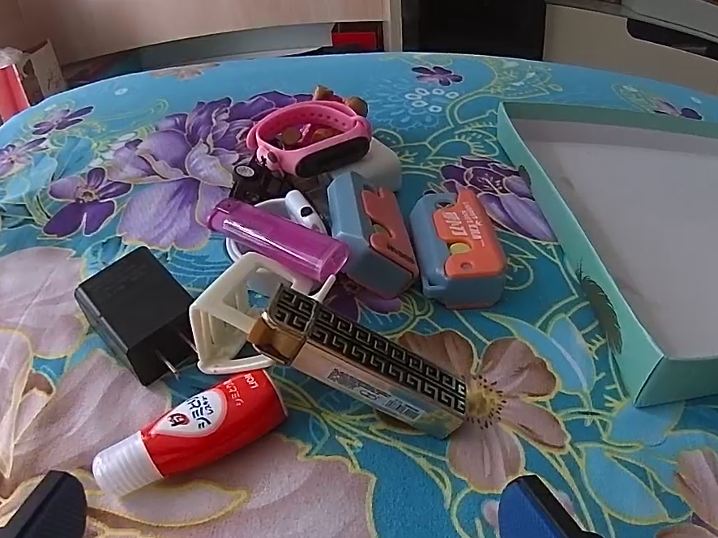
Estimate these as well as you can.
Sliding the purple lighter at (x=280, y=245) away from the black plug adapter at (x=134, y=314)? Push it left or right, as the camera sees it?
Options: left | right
right
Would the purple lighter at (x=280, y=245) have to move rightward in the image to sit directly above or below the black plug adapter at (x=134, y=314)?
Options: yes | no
no
